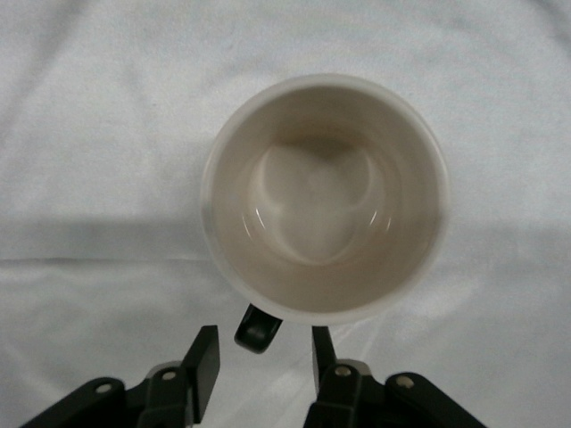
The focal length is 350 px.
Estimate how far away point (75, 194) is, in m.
0.23
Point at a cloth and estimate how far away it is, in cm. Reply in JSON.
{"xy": [119, 91], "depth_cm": 22.2}
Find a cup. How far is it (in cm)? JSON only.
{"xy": [324, 193], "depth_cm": 20.3}
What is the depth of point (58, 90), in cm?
22.4
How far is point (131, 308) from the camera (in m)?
0.23
